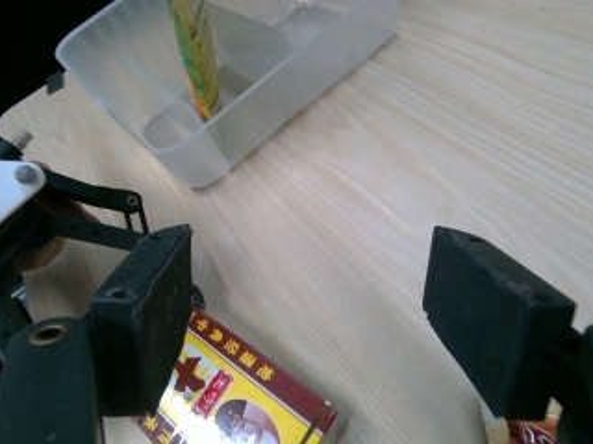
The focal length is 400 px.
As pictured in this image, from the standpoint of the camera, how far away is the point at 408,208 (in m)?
0.234

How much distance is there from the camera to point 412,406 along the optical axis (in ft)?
0.581

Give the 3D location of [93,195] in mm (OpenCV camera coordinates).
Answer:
(-100, -13, 192)

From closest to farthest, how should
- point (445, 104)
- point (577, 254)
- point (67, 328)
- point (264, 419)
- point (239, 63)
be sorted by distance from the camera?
1. point (67, 328)
2. point (264, 419)
3. point (577, 254)
4. point (445, 104)
5. point (239, 63)

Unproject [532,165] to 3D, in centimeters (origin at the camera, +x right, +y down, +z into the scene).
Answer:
(12.9, -3.1, 22.8)

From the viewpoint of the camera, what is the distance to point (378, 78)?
30.6 cm

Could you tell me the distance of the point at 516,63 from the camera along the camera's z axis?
27.5cm

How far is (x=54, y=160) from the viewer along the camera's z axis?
37.7 cm

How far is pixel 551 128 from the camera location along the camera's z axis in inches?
9.38

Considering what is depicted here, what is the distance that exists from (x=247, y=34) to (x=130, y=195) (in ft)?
0.716

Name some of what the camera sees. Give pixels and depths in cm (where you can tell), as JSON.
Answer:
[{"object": "tub", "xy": [249, 84]}, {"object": "box", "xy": [249, 396], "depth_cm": 17.3}]

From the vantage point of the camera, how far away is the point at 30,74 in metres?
0.814

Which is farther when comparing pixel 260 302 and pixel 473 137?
pixel 473 137

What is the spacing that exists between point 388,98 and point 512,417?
250 mm

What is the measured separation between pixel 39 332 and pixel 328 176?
217mm

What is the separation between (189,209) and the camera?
0.932ft

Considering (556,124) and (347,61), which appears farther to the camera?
(347,61)
